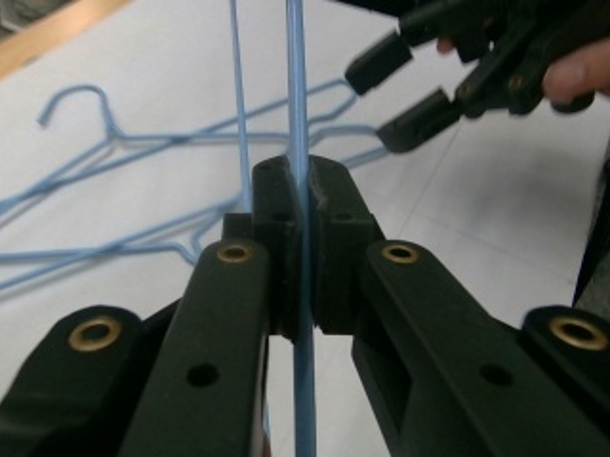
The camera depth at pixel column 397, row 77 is forty centimetres.
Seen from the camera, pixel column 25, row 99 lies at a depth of thirty-five centimetres.
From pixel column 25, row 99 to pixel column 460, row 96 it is thirty-six centimetres.
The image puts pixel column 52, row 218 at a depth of twenty-eight centimetres.
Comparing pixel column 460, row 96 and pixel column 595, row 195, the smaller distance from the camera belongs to pixel column 460, row 96.
